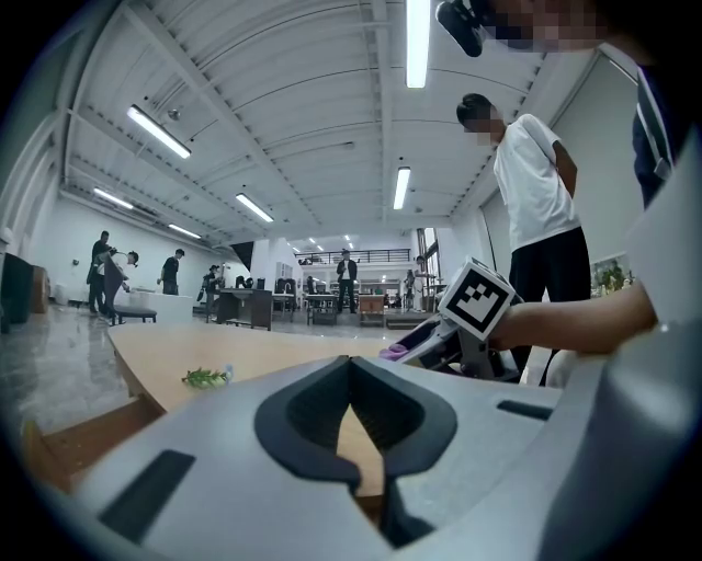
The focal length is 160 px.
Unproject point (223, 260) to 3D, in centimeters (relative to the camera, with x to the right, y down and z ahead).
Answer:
(-405.1, -55.7, 463.7)

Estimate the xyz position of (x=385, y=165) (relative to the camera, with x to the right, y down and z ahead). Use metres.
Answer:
(0.606, -1.816, 2.371)

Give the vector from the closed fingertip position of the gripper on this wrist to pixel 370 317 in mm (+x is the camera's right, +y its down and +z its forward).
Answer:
(530, 928, 3879)

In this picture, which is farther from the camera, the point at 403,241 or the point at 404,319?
the point at 403,241

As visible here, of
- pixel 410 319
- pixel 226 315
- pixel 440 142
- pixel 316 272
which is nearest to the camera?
pixel 440 142

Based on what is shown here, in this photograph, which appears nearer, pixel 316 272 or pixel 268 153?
pixel 268 153

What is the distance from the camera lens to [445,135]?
5.777ft

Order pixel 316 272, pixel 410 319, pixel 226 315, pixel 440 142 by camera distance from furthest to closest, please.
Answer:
pixel 316 272, pixel 410 319, pixel 226 315, pixel 440 142

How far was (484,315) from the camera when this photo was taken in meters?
0.149

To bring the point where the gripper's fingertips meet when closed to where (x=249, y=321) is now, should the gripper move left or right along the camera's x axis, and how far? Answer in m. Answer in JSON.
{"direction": "left", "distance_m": 1.548}

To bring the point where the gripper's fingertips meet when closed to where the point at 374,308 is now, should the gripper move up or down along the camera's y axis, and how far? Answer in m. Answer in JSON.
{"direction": "down", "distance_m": 0.705}

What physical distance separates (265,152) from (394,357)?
316.7 cm

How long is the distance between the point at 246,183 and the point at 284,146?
4.278 ft

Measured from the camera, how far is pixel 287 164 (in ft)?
8.056

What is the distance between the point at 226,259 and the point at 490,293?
242.63 inches

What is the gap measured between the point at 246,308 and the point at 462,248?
4832 millimetres

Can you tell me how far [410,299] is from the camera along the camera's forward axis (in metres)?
4.426

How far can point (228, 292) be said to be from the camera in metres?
2.318

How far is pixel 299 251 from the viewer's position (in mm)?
4933

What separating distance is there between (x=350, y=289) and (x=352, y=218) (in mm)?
1968

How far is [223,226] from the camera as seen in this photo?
167.48 inches

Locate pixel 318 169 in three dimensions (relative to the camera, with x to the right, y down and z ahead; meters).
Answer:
(-0.524, -1.924, 2.622)

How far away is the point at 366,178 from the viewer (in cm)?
286.9

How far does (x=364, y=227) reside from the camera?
4449 mm

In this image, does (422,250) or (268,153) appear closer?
(268,153)

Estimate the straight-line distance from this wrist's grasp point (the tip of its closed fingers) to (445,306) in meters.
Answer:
0.119

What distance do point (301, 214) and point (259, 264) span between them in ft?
6.097
